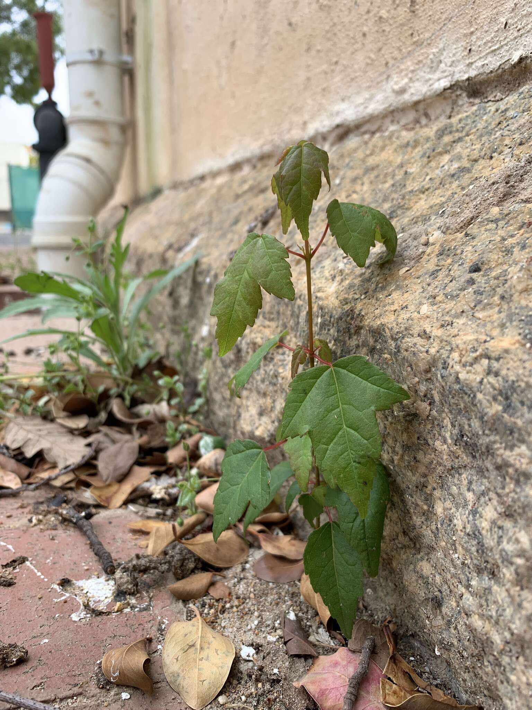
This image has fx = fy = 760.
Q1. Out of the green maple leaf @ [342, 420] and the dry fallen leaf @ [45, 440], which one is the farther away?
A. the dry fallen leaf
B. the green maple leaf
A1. A. the dry fallen leaf

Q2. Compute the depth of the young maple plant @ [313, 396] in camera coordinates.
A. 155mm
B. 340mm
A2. B. 340mm

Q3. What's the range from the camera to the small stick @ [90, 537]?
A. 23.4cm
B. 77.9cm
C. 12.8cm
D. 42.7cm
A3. D. 42.7cm

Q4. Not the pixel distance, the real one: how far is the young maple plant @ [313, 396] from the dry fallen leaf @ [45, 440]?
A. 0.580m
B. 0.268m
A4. B. 0.268m

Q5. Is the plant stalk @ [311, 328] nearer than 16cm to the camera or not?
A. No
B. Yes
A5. A. No

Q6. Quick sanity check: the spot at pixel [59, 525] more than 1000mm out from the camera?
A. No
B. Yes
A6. A. No

